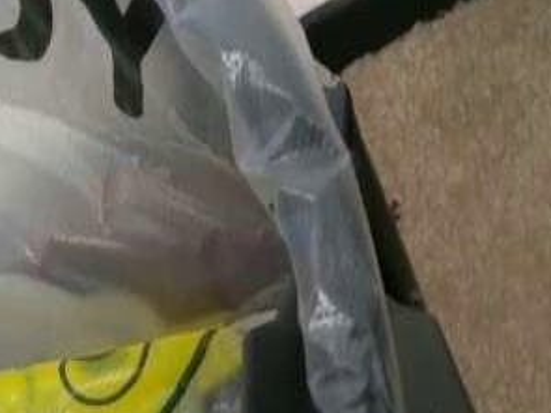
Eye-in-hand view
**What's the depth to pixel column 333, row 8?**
About 45.1 cm.

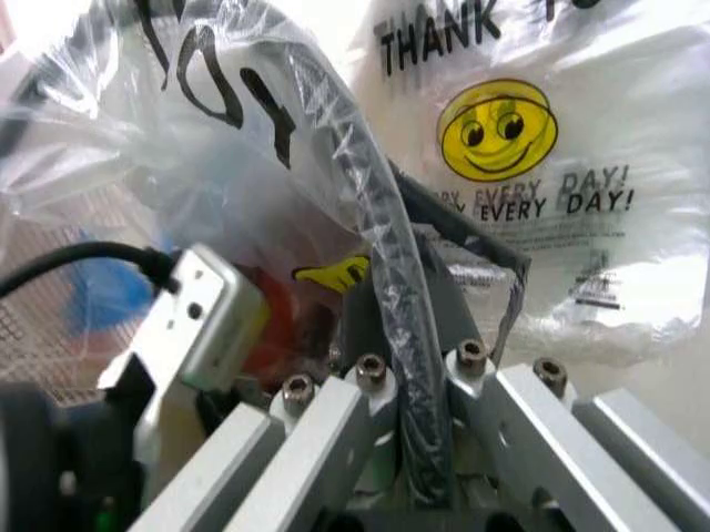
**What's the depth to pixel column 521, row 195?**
About 35.1 cm.

